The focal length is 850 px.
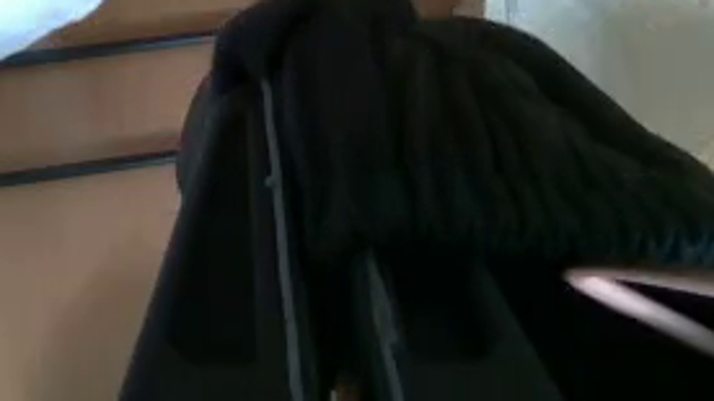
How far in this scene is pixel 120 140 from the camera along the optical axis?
1175mm

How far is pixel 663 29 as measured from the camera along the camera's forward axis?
132.9 centimetres

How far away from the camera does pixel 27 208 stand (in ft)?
3.706

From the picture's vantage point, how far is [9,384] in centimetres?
108.6

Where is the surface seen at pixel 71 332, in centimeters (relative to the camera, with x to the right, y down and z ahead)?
(-38.9, 17.9, 112.2)

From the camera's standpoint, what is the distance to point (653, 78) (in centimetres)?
134.4

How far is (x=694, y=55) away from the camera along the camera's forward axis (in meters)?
1.280

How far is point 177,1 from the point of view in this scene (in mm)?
1221

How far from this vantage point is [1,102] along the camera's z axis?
1135 millimetres

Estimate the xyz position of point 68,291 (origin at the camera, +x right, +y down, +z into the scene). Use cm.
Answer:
(-39.6, 12.4, 112.9)

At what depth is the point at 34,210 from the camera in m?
1.132

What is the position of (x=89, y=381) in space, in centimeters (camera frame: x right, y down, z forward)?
(-36.1, 24.4, 111.8)
